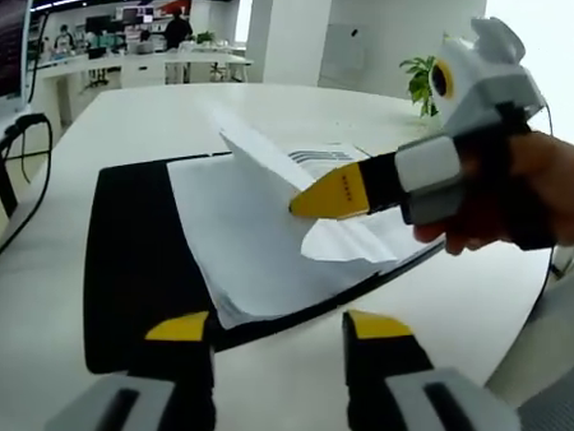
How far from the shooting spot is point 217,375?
16.1 centimetres

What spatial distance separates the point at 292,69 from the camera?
2727 mm

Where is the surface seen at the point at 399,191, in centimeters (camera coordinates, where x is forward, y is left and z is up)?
(13.2, -5.9, 1.2)

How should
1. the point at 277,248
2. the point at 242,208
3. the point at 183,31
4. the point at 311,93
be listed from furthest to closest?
the point at 183,31, the point at 311,93, the point at 242,208, the point at 277,248

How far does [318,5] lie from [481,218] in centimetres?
321.0

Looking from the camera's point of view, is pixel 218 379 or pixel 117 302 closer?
pixel 218 379

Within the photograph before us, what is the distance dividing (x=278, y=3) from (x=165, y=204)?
2.855 metres

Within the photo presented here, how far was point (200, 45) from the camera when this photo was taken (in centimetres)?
414.5

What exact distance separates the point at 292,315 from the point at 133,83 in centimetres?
233.7

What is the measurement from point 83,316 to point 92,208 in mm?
159

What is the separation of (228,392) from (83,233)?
225 mm

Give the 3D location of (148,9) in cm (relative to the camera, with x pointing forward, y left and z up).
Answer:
(326.8, 248.3, 364.4)

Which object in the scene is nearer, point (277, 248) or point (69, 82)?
point (277, 248)

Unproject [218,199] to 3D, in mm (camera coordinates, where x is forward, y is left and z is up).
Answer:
(325, 84, 19)

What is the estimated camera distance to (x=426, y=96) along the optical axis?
31.02 inches

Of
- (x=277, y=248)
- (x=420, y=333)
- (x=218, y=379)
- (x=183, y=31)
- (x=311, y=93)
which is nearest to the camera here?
(x=218, y=379)

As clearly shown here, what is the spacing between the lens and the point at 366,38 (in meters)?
2.709

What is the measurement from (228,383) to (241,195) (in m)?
0.229

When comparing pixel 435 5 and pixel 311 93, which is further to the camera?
pixel 435 5

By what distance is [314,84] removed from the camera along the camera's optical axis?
299.5cm

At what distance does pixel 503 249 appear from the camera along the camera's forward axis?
1.059 feet

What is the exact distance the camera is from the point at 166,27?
322.3 cm

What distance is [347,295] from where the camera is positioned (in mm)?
238
